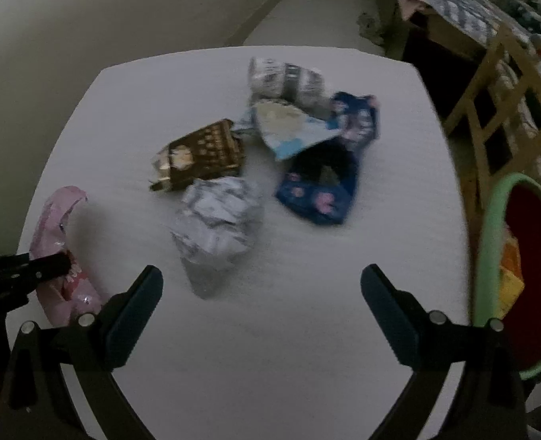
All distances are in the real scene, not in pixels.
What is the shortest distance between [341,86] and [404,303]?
0.26m

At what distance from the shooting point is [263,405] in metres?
0.15

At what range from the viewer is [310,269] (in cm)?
18.8

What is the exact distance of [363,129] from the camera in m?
0.17

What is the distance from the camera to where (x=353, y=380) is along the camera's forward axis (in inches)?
6.12

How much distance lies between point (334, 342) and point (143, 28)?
31.21 inches

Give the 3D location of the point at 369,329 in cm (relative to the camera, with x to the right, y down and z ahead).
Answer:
(7.8, 8.8, 16.9)

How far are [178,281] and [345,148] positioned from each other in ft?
0.56

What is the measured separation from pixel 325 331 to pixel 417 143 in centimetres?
21.0

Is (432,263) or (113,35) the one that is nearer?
(432,263)

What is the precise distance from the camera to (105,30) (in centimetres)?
34.8

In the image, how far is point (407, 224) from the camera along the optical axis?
195 millimetres

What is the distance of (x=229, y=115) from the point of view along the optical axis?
0.798ft

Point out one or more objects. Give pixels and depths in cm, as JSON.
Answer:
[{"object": "white square table", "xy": [303, 345], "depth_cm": 16.8}]

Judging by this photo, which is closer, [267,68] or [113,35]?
[267,68]

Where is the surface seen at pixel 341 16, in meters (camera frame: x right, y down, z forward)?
(0.467, -1.264, 1.095)

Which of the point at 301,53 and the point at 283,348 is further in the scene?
the point at 301,53

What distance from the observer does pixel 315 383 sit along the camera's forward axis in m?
0.16
